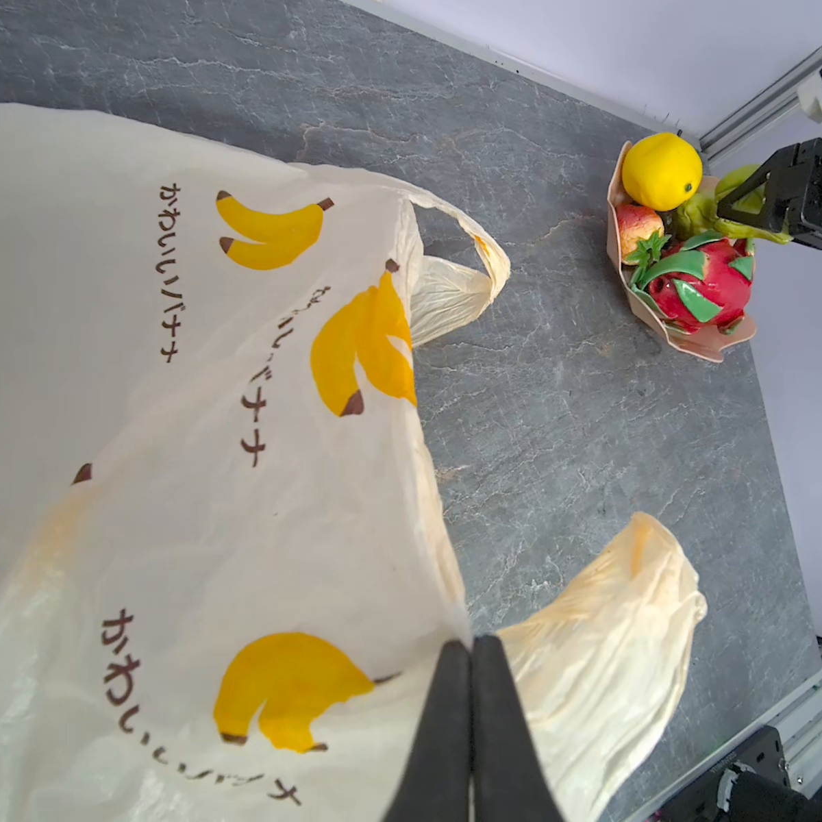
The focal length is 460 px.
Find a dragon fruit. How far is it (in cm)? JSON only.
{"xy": [697, 283], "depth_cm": 47.5}
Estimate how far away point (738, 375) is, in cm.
63.9
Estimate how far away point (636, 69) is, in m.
0.59
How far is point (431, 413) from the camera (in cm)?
38.6
